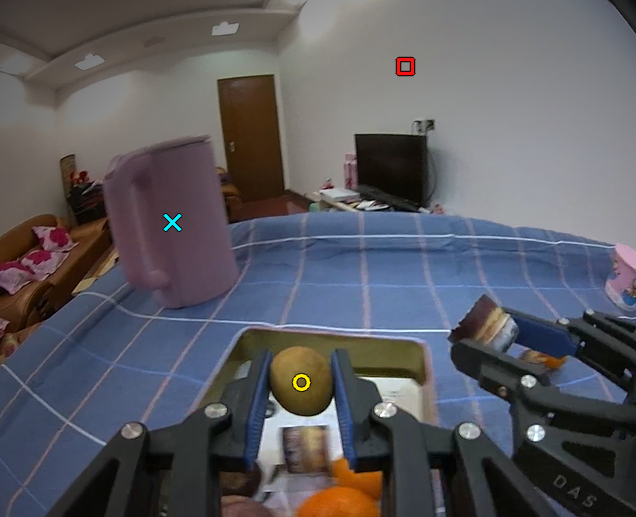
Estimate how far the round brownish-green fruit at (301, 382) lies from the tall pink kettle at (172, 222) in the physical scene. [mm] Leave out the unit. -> 277
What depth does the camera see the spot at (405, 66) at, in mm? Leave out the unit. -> 1504
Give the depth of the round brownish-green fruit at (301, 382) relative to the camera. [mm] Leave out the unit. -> 96
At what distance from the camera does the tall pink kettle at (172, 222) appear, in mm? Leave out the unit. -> 298
